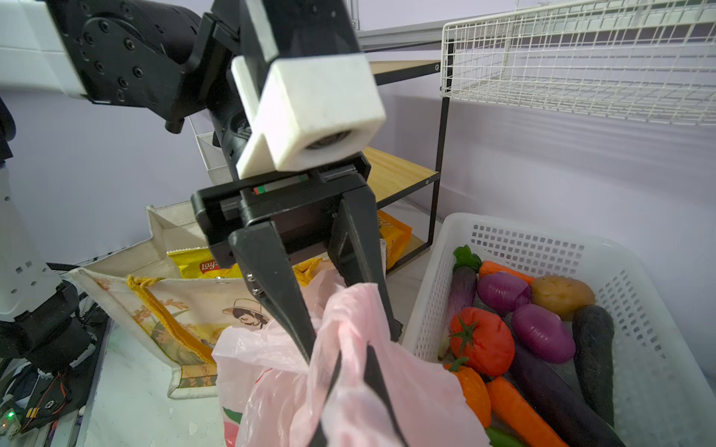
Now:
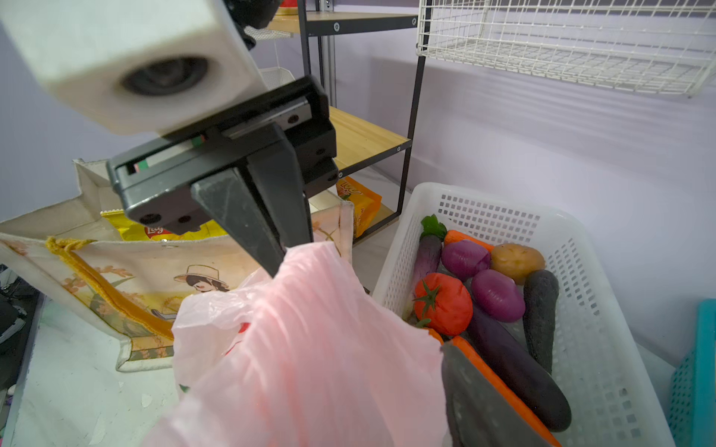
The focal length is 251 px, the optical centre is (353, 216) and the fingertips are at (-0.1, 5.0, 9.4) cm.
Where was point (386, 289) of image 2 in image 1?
[420, 324]
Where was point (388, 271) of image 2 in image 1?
[421, 305]
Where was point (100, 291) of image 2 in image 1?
[164, 321]
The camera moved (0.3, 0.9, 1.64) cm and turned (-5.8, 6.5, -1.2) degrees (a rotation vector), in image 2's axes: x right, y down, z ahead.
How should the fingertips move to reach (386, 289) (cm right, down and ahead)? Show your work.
In image 1: (420, 324)
Lens distortion: small
Corrected for the turn = (420, 324) rotated by (5.8, -6.5, 1.2) degrees = (387, 294)
Parallax in y = 294 - 289 = 5 px, too small to triangulate
Depth by eye: about 30.8 cm
Right of the camera: about 4.0 cm
Down from the camera: about 8.4 cm
From the fingertips = (right, down, depth) - fingertips = (4.0, 8.4, 30.8) - (-0.1, 5.0, 9.4) = (4.1, 3.4, 21.4) cm
If I closed now, would that point be between the fingertips? no
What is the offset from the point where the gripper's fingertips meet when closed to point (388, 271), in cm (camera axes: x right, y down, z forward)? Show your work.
In image 1: (421, 305)
Lens distortion: small
Corrected for the turn = (421, 305) rotated by (5.8, -6.5, 1.2) degrees = (388, 277)
Parallax in y = 277 - 271 = 6 px, too small to triangulate
Depth by eye: about 32.7 cm
Right of the camera: about 4.5 cm
Down from the camera: about 6.7 cm
From the fingertips = (right, down, depth) - fingertips = (4.5, 6.7, 32.7) - (-0.1, 5.0, 9.4) = (4.6, 1.7, 23.3) cm
If I closed now, would that point be between the fingertips? no
